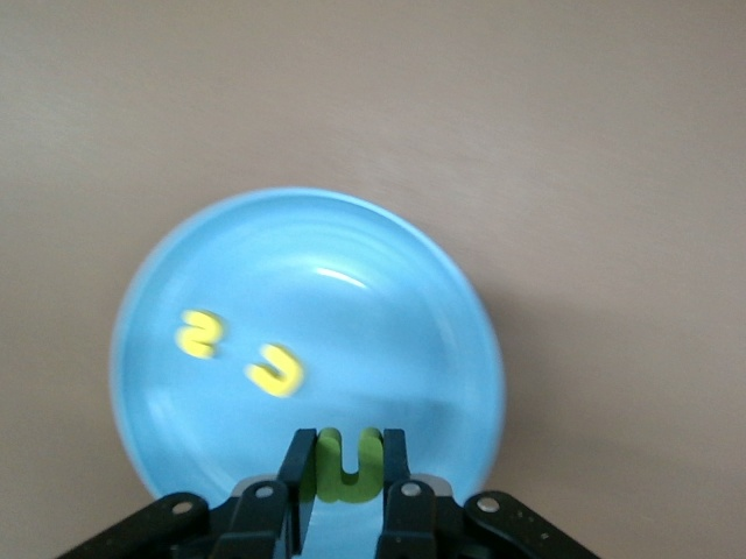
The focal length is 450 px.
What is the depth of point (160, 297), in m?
0.234
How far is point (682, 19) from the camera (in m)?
0.207
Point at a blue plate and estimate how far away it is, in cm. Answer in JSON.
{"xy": [294, 309], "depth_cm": 23.5}
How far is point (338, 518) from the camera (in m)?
0.235
